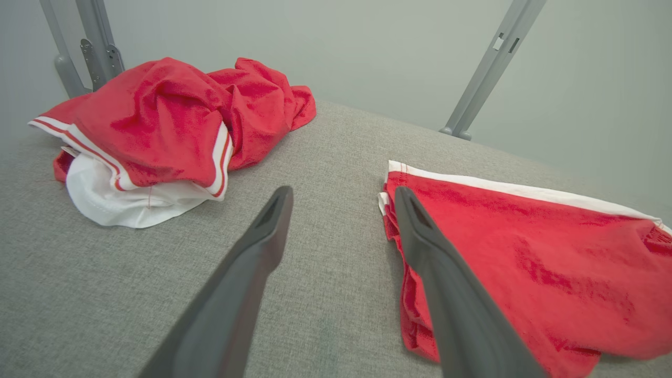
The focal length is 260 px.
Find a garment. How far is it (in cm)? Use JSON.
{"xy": [176, 125], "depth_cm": 18.7}
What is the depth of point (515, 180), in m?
0.313
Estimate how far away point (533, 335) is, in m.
0.163
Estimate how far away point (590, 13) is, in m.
0.488
